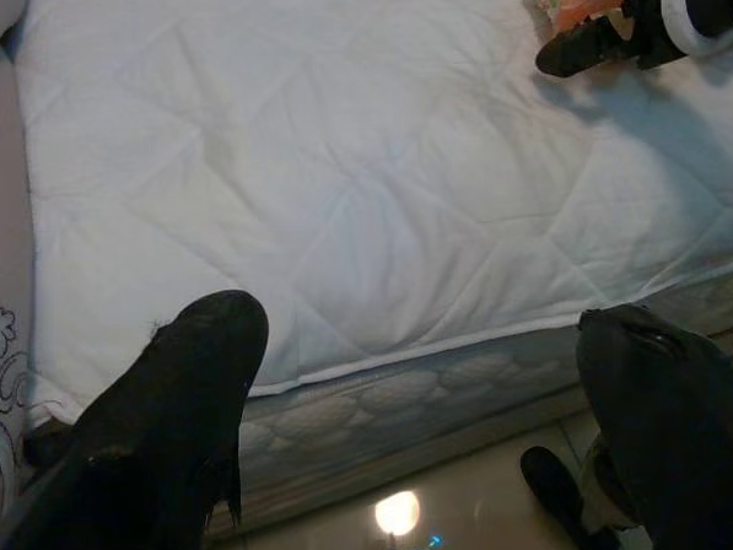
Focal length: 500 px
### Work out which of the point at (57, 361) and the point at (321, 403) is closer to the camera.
The point at (57, 361).

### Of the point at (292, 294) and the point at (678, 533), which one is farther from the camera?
The point at (292, 294).

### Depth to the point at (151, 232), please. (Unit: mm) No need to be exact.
330 mm.

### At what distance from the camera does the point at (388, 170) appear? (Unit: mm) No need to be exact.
353 mm.

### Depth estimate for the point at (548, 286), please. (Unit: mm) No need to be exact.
357 mm.

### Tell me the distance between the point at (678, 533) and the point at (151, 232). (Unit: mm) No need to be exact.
325 mm.

